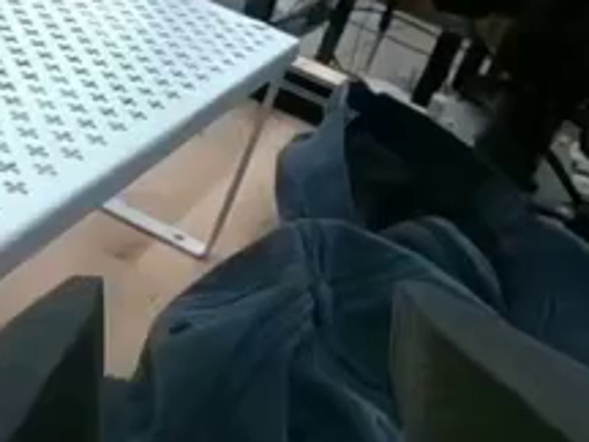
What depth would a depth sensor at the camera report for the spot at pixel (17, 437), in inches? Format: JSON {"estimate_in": 2.6}
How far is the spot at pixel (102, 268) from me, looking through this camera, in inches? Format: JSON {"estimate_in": 18.1}
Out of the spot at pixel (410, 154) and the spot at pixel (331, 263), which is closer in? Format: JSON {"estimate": "spot at pixel (331, 263)"}
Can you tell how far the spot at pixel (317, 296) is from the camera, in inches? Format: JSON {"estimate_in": 14.5}
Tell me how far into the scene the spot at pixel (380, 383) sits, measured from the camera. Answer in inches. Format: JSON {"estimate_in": 14.7}
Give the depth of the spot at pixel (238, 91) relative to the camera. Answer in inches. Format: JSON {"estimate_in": 14.6}
